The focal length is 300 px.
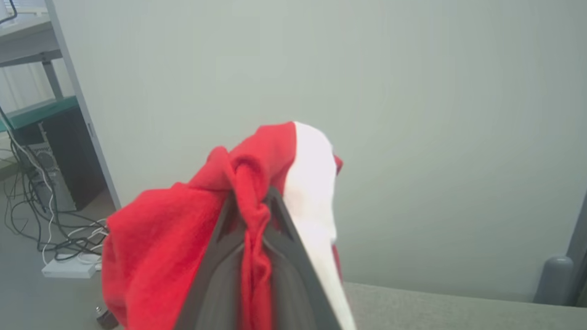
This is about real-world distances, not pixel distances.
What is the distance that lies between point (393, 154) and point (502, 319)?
30.2cm

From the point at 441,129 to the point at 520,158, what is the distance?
0.124 metres

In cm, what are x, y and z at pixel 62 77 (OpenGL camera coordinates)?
(-119.2, 45.5, -143.4)

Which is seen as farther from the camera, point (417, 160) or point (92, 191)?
point (92, 191)

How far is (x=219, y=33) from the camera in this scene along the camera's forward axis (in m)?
0.538

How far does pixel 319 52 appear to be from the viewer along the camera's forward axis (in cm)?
51.4

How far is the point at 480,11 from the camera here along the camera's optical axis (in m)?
0.439

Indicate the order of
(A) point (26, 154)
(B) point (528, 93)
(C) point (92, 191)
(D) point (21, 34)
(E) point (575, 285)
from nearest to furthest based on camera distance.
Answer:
(B) point (528, 93)
(E) point (575, 285)
(D) point (21, 34)
(A) point (26, 154)
(C) point (92, 191)

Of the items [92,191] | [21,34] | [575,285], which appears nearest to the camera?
[575,285]

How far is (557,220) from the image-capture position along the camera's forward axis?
1.714ft

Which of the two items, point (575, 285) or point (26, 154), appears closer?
point (575, 285)

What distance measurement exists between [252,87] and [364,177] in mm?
268

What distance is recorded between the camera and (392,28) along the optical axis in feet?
1.556

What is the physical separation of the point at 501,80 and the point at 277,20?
0.350m

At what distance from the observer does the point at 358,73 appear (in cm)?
51.1

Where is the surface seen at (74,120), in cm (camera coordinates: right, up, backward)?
(-103.2, 21.3, -131.6)

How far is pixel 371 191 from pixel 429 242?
0.147m

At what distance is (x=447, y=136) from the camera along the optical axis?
51.4cm

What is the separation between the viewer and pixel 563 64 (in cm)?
43.9

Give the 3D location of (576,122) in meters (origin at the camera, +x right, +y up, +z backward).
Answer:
(0.404, 0.061, -0.462)

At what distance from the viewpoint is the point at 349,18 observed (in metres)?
0.483

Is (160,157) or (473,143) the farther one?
(160,157)

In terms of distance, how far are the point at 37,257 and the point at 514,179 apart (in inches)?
58.38
